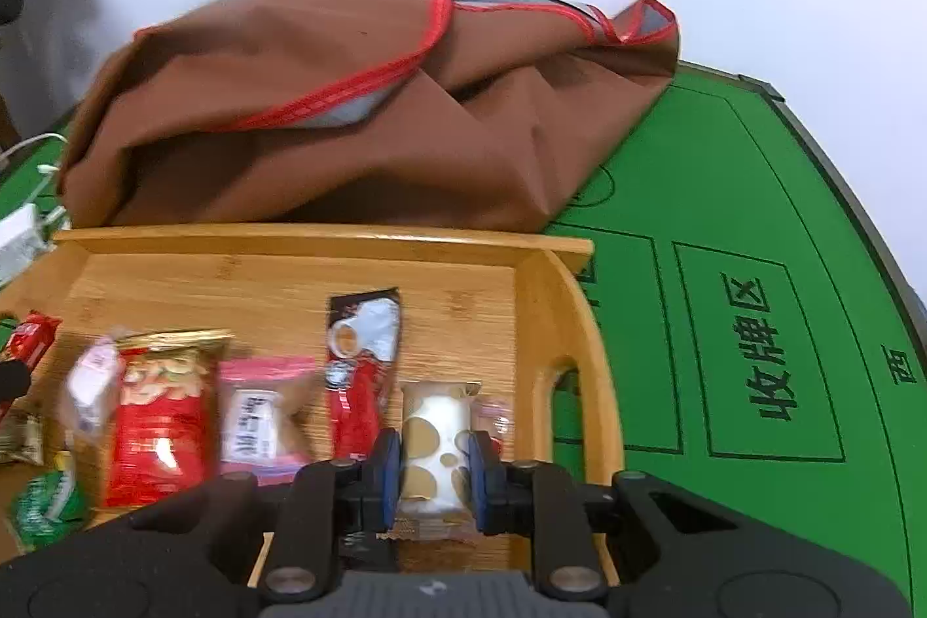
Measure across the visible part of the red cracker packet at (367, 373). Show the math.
Real span ≈ 3.0 cm
Endpoints: (325, 372), (392, 374)
Span in the image = √((392 − 325)² + (374 − 372)²) = 67 px
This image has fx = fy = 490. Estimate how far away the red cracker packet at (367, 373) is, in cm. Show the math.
Distance = focal length × real span ÷ span in the image = 490 × 3.0 ÷ 67 = 21.9 cm
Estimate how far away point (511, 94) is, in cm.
28.6
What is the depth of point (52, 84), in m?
0.728
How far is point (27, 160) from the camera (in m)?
0.445
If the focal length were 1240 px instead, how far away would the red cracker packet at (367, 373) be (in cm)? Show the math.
Distance = focal length × real span ÷ span in the image = 1240 × 3.0 ÷ 67 = 55.5 cm
